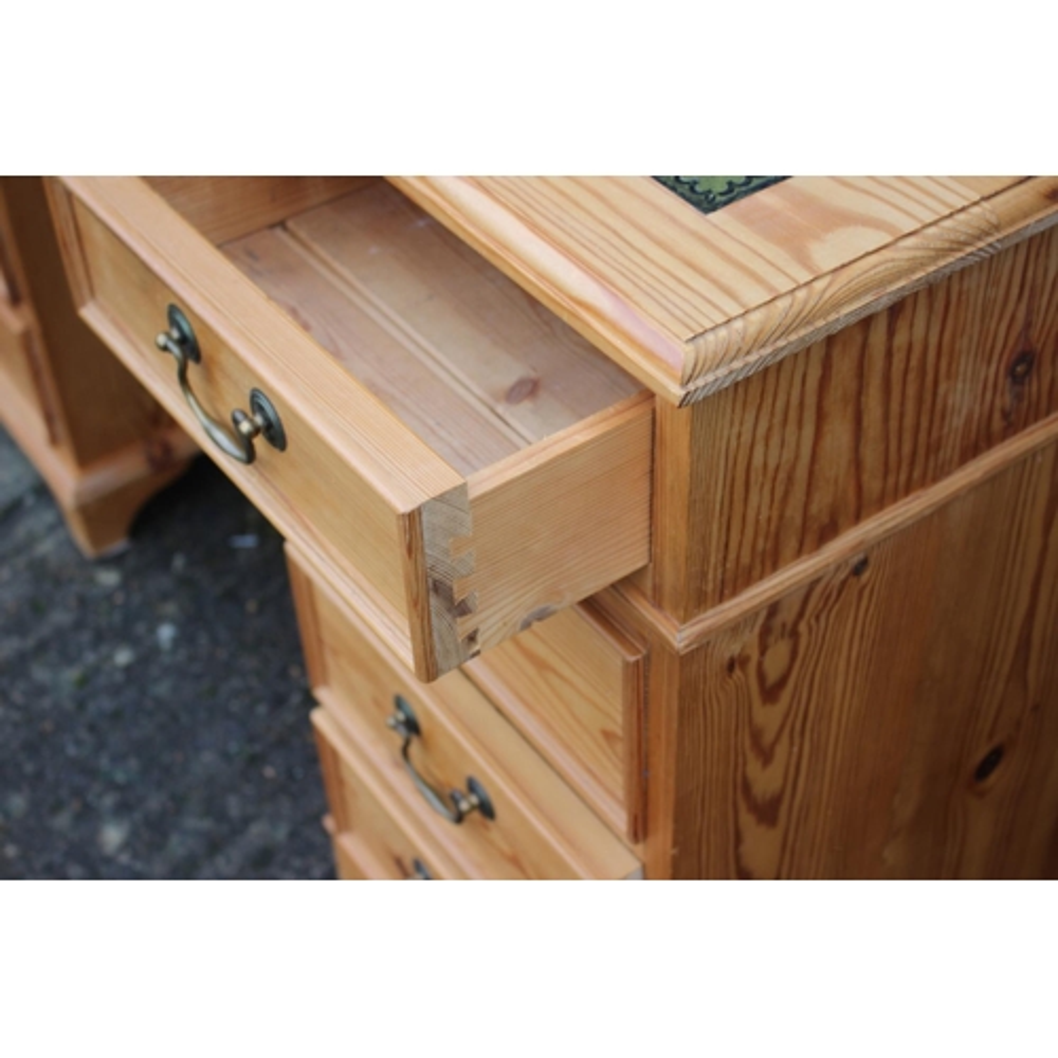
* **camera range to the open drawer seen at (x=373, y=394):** 4.2 feet.
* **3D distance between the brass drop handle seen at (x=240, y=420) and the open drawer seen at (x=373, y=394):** 0.3 feet.
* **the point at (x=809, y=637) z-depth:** 4.6 feet.
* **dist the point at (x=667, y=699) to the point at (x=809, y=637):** 0.3 feet.
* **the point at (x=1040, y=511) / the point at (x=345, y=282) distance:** 1.5 feet.
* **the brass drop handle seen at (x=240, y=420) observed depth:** 4.3 feet.
